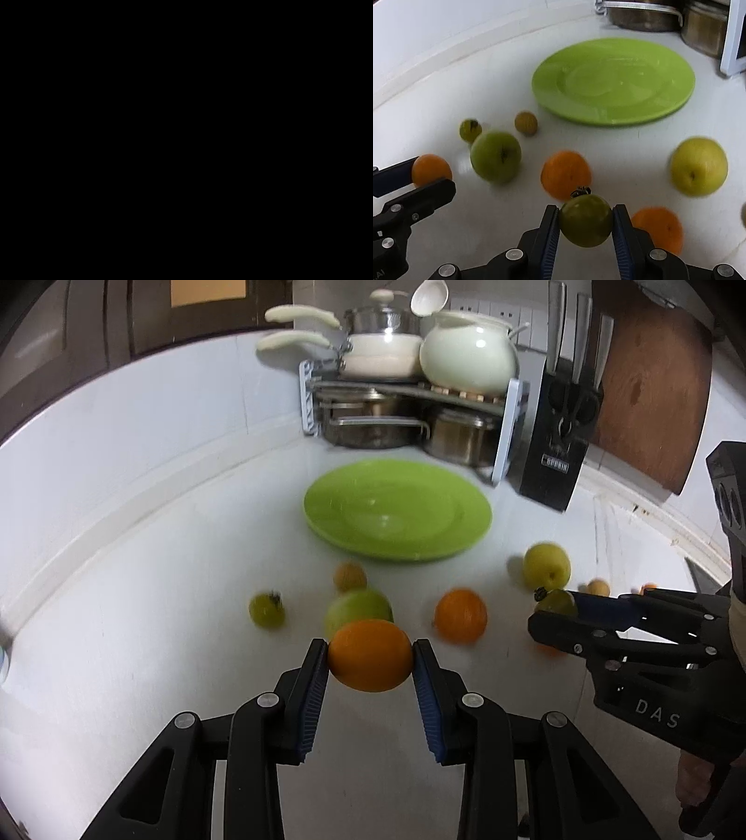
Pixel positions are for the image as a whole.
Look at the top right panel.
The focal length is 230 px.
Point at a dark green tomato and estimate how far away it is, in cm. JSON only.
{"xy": [587, 221], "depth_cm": 10.7}
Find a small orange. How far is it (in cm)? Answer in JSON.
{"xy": [432, 169], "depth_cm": 12.8}
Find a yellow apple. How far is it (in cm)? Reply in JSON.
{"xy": [697, 167], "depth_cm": 15.5}
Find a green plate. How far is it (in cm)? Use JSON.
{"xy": [614, 81], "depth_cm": 30.0}
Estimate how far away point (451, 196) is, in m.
0.132
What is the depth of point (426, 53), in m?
0.420
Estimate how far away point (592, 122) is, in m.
0.231
